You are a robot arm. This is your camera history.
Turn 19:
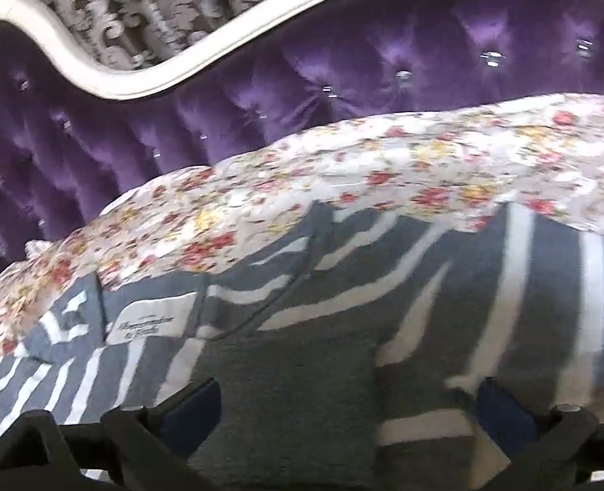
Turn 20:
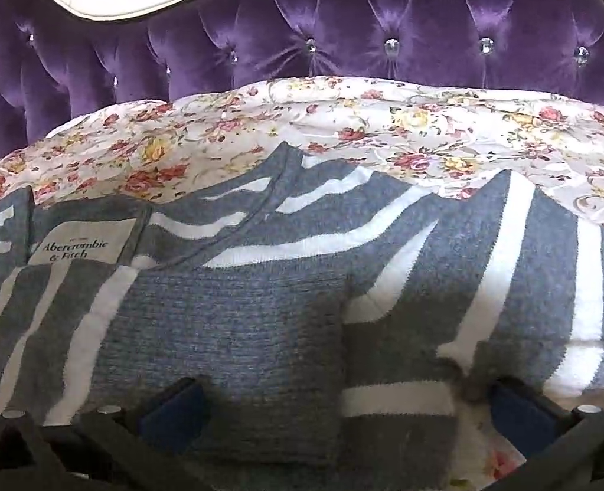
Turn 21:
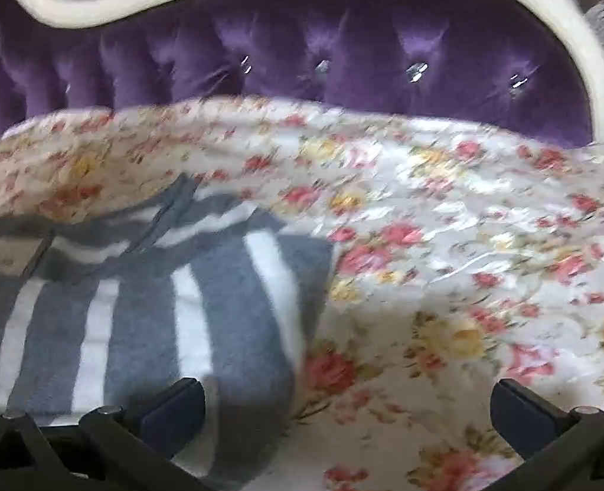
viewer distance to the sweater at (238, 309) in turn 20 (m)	0.158
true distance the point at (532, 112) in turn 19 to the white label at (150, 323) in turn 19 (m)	0.349
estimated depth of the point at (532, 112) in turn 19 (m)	0.340
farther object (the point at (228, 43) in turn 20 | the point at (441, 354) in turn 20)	point at (228, 43) in turn 20
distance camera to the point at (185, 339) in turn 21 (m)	0.166
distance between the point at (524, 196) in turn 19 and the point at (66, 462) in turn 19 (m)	0.265
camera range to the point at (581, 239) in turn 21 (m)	0.223
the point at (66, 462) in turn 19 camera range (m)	0.063
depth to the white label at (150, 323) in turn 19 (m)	0.265
